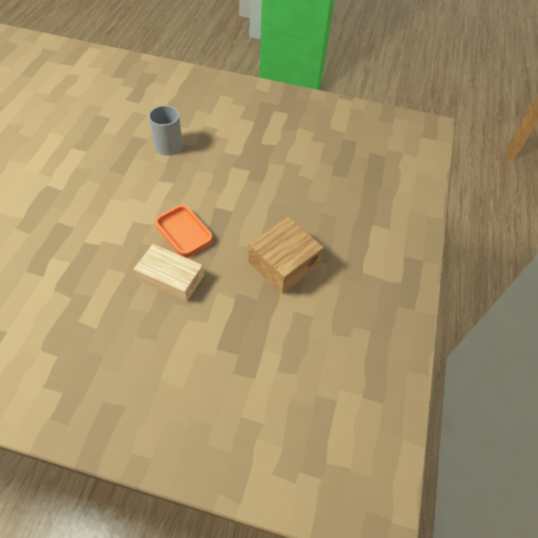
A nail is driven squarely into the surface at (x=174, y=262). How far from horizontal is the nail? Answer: 90 deg
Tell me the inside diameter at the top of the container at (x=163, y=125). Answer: 4 centimeters
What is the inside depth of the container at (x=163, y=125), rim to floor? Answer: 6 centimeters
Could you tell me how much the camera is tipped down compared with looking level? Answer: 56 deg
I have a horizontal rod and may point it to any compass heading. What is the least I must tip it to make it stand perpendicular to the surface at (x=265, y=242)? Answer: 90 deg
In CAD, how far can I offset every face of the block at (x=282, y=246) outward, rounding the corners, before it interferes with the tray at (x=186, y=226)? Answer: 6 centimeters
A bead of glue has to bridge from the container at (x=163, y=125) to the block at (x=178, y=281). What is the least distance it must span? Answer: 19 centimeters
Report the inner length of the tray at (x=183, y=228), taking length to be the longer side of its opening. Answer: 7 centimeters
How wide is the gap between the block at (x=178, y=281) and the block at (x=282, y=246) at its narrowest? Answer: 6 centimeters
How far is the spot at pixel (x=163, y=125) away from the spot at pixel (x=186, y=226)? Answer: 16 centimeters
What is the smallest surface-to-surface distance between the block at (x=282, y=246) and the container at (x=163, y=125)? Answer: 23 centimeters
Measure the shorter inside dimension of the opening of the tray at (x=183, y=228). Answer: 5 centimeters
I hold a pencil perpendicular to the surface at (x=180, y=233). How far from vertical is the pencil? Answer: 0 deg
